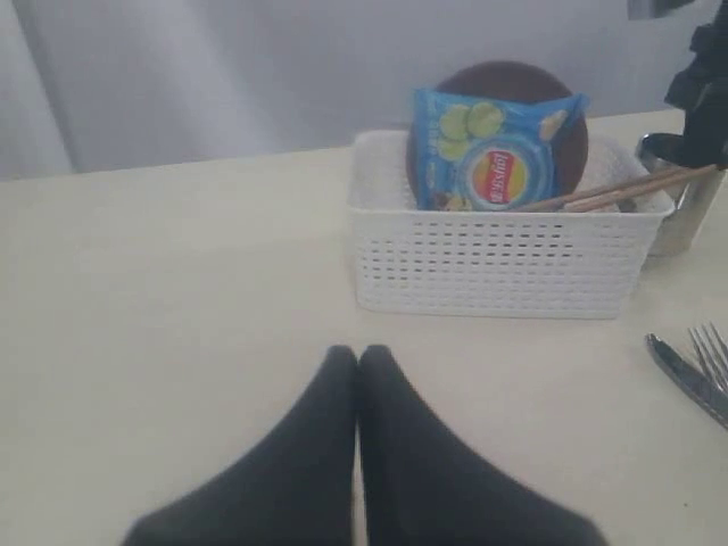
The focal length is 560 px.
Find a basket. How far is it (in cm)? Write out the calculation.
Pixel: (479, 264)
Edge pixels: (351, 218), (655, 237)
Apparent span = √((655 − 351)² + (237 − 218)²) = 305 px
Real span ≈ 19.6 cm
Distance = focal length × real span ÷ apparent span = 560 × 19.6 ÷ 305 = 36.0 cm
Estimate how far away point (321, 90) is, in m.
0.688
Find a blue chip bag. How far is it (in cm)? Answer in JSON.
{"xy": [484, 148], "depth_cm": 40.9}
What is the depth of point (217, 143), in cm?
69.6
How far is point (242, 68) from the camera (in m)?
0.654
